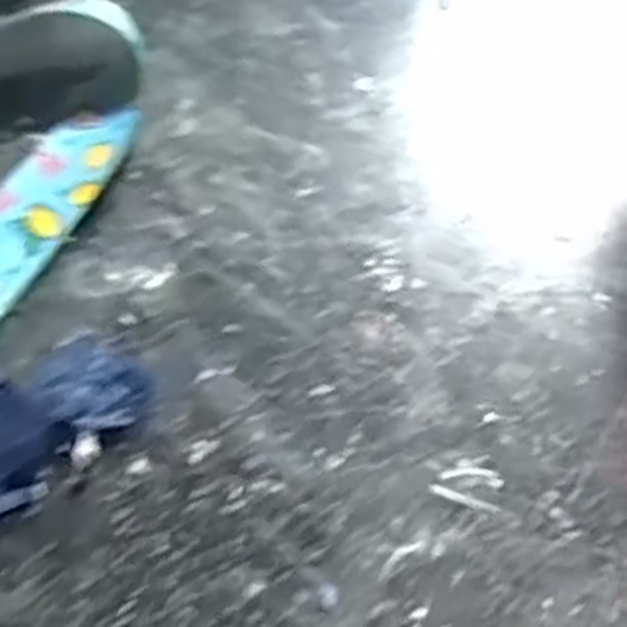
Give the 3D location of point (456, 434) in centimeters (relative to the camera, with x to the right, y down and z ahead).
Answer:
(2.7, 2.3, 21.1)

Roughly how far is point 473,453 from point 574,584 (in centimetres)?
2.9

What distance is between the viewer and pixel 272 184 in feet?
0.77

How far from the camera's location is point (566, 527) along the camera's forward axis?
0.20 m

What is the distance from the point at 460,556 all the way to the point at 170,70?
0.12 metres

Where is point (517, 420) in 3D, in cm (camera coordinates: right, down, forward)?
(3.9, 2.0, 21.1)

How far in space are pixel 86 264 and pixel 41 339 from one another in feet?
0.06

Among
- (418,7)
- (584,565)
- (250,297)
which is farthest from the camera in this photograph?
(418,7)

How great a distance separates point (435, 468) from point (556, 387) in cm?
2.9

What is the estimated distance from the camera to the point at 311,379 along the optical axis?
0.22 meters

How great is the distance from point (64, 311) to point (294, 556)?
0.07m

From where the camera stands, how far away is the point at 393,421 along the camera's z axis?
213mm

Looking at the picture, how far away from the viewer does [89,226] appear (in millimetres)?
231

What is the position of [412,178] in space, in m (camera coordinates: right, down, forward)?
(0.022, -0.029, 0.233)

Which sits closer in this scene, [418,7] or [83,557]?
[83,557]

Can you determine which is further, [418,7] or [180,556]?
[418,7]

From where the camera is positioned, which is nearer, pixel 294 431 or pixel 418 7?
pixel 294 431

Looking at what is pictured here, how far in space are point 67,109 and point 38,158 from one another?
1.3 cm

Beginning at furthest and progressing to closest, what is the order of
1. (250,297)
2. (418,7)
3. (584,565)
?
(418,7) → (250,297) → (584,565)

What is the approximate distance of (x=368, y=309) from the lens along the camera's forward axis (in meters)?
0.22

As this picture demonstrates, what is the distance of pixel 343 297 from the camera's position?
22.4cm

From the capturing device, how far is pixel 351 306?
0.22 meters

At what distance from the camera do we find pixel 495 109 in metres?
0.24
